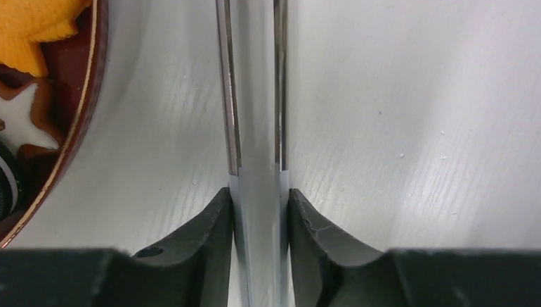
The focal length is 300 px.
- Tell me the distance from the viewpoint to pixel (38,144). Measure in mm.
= 132
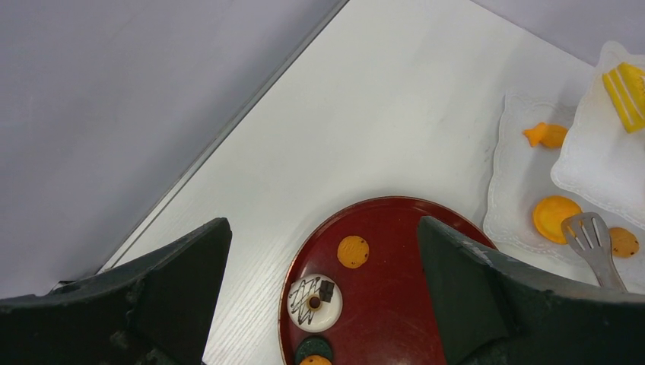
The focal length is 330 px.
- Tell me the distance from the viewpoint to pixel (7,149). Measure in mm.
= 281
